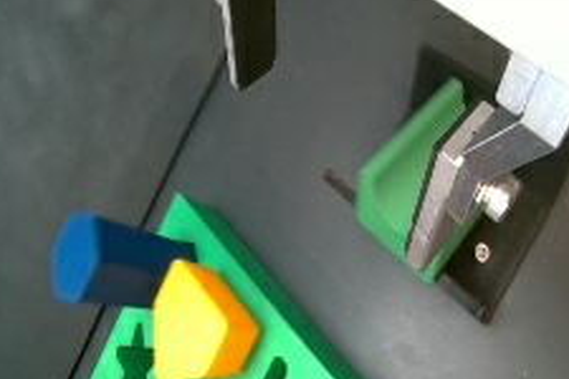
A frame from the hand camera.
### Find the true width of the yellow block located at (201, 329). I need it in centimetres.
7.3 cm

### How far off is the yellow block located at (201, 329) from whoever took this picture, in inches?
10.6 in

